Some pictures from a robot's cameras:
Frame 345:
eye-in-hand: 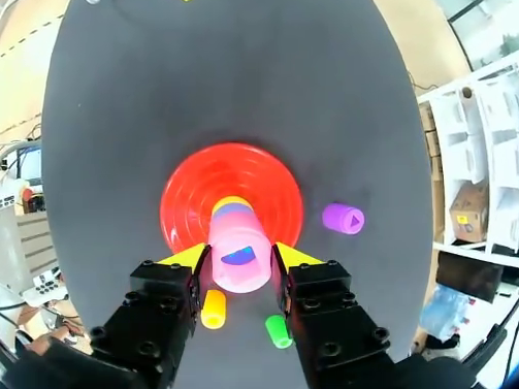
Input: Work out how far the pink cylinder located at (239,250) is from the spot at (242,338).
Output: Approx. 27.3 cm
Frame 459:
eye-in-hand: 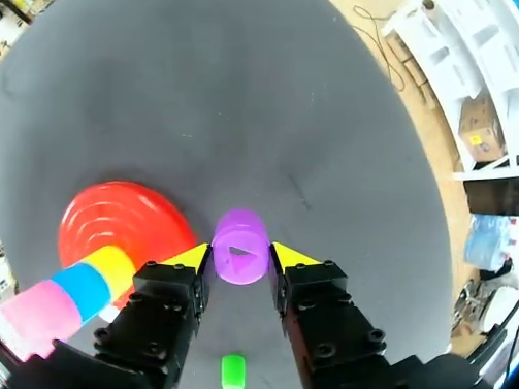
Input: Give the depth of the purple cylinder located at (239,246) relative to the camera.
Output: Approx. 11.0 cm
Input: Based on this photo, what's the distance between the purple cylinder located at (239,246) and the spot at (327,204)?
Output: Approx. 14.2 cm
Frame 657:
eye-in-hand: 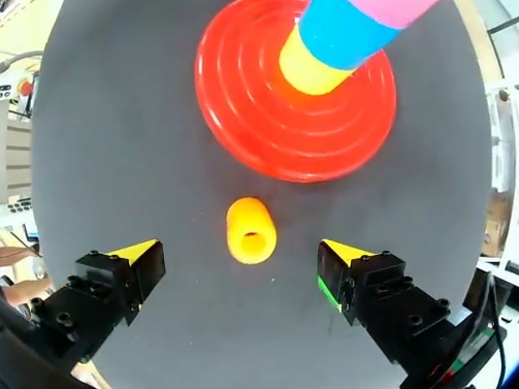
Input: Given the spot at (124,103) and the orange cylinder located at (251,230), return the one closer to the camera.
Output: The orange cylinder located at (251,230)
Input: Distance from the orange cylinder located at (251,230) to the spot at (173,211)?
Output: Approx. 8.1 cm
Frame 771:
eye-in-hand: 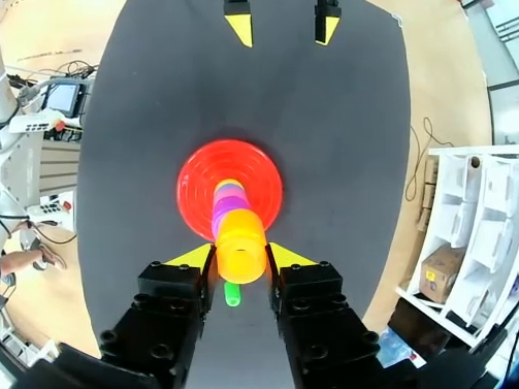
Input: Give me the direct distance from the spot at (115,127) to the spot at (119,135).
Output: Approx. 1.7 cm
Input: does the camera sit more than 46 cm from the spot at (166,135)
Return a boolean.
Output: False
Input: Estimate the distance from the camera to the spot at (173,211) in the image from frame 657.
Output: Approx. 16.7 cm
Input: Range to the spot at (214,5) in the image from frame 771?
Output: Approx. 29.5 cm
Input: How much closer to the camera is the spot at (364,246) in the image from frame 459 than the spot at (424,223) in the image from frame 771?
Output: 109.8 cm
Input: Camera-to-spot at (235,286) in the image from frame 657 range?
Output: Approx. 18.4 cm
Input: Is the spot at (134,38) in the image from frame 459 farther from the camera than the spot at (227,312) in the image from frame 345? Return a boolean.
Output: False
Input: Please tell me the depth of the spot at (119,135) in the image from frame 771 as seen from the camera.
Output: Approx. 31.3 cm
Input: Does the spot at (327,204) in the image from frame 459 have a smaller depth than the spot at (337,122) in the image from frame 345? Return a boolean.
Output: True
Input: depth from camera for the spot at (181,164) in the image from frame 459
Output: Approx. 20.5 cm
